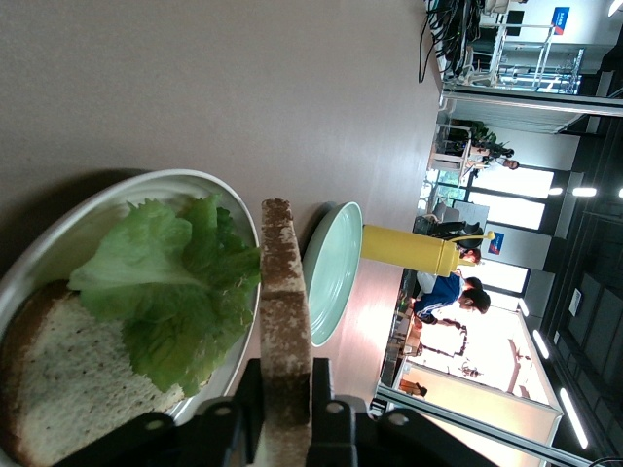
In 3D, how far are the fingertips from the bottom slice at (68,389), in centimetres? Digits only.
10.6
